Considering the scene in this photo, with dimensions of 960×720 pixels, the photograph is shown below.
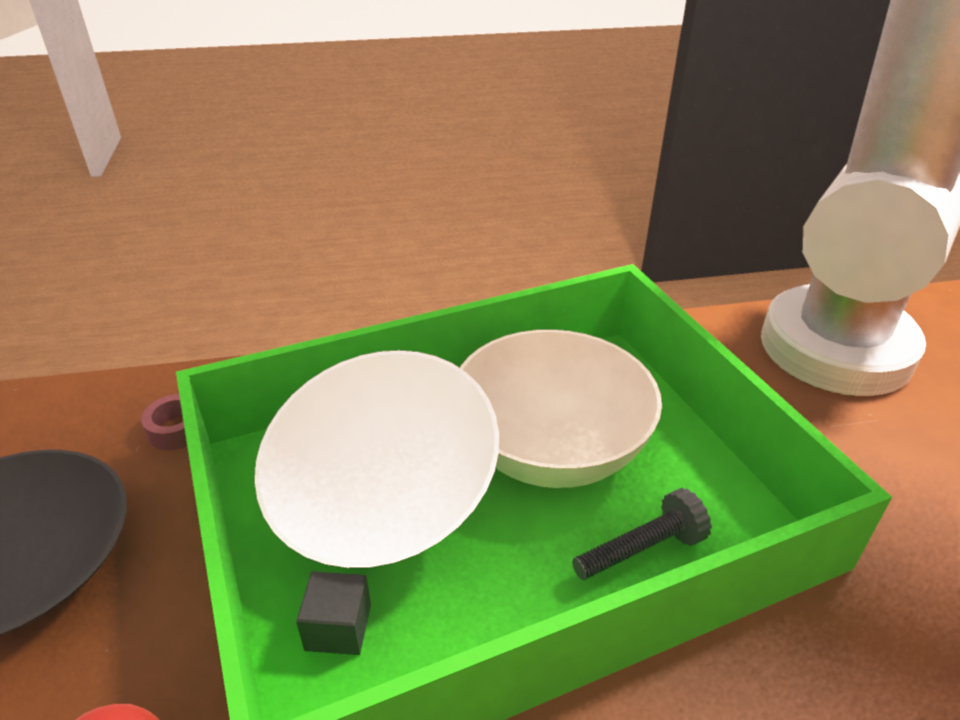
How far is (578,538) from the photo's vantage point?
0.519m

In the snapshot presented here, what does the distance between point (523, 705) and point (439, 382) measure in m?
0.223

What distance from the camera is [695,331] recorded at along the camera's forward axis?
59.2 cm

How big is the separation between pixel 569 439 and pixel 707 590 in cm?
18.7

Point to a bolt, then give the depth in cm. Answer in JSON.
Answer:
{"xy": [673, 522], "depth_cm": 49.8}

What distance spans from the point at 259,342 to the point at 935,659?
75.41 inches

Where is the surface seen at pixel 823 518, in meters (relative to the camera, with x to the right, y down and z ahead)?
(0.208, 0.096, 0.443)

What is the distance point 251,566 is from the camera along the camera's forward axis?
0.499 meters

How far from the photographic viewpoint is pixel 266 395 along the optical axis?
1.917 feet

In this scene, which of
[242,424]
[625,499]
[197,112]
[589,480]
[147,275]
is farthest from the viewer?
[197,112]

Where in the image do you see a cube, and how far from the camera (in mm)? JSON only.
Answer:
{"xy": [334, 613], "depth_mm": 433}

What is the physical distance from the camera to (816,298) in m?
0.646

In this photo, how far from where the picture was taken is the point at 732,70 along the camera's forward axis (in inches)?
77.49

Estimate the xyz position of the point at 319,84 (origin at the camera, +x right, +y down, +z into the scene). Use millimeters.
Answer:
(-848, -1456, 3865)

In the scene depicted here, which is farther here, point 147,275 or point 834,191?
point 147,275

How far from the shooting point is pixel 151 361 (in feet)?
6.712

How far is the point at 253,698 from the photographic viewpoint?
39.5 cm

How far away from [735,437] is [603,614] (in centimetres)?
24.0

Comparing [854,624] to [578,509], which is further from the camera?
[578,509]
